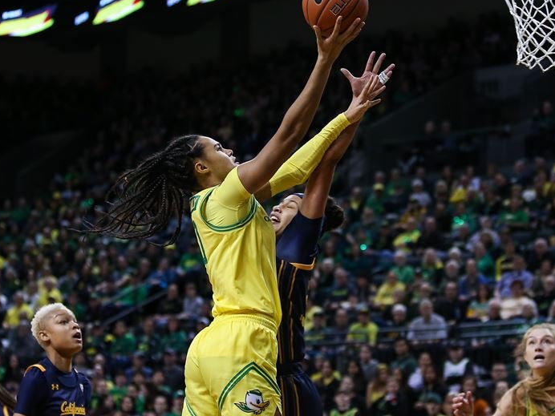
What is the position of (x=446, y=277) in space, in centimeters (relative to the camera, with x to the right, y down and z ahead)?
(202, 84, 1497)

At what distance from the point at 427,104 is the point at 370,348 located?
9.10 metres

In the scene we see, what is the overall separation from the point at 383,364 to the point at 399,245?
3.46 meters

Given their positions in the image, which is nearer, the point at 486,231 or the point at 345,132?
the point at 345,132

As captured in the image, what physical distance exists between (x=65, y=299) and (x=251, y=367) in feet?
48.4

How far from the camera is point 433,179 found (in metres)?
18.9

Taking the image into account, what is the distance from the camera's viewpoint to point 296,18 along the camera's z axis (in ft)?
87.8

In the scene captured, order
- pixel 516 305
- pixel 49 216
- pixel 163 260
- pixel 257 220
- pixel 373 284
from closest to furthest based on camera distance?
pixel 257 220 → pixel 516 305 → pixel 373 284 → pixel 163 260 → pixel 49 216

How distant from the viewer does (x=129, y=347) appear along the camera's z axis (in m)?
16.3

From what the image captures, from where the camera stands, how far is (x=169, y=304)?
57.6 ft

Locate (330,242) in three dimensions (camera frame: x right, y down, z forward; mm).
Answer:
(710, 466, 16887)

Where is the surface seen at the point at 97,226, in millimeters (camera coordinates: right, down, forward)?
(-765, 78, 5324)

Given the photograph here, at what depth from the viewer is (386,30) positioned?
81.1 feet

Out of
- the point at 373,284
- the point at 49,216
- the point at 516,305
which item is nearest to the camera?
the point at 516,305

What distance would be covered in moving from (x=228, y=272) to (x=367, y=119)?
56.6 feet

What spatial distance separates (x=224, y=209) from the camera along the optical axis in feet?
16.0

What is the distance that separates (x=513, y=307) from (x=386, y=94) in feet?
32.1

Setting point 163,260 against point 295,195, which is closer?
point 295,195

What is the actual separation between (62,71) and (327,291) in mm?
16447

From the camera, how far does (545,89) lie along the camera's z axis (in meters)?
20.3

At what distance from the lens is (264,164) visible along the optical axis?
471 cm

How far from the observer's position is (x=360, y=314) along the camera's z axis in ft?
46.0

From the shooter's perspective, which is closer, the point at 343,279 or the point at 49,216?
the point at 343,279
